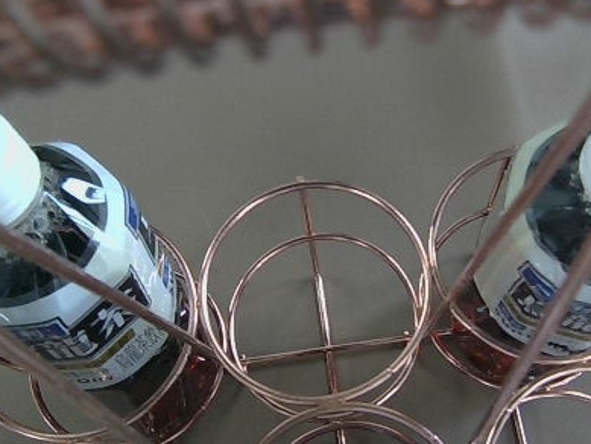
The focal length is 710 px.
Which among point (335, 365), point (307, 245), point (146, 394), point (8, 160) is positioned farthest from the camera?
point (307, 245)

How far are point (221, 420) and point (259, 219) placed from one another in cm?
11.1

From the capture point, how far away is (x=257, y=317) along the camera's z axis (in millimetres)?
377

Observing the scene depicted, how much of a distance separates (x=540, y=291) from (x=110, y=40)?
170mm

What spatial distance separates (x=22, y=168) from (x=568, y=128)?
12.8 centimetres

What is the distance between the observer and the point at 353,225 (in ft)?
1.289

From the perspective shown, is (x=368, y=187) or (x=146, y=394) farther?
(x=368, y=187)

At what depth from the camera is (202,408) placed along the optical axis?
313 mm

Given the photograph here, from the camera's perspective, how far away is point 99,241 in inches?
7.96

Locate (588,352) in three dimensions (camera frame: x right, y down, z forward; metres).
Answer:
(0.104, 0.046, 0.242)

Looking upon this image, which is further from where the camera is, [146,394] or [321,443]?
[321,443]

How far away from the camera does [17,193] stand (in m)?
0.179

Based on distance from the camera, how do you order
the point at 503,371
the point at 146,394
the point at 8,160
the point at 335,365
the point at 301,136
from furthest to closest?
the point at 301,136, the point at 335,365, the point at 503,371, the point at 146,394, the point at 8,160

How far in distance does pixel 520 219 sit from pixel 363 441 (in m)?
0.190

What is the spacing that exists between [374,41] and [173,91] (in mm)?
126

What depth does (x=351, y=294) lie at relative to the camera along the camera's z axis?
378mm

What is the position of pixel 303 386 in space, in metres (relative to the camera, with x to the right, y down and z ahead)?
(0.004, 0.085, 0.361)

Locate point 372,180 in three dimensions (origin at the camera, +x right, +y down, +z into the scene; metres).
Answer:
(0.044, -0.024, 0.402)

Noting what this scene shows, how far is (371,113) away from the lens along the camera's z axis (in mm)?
419

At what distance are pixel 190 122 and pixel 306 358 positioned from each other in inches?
6.23

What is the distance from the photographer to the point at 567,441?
0.338 meters

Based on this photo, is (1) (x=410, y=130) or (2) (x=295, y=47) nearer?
(1) (x=410, y=130)

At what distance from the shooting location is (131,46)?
0.063 meters
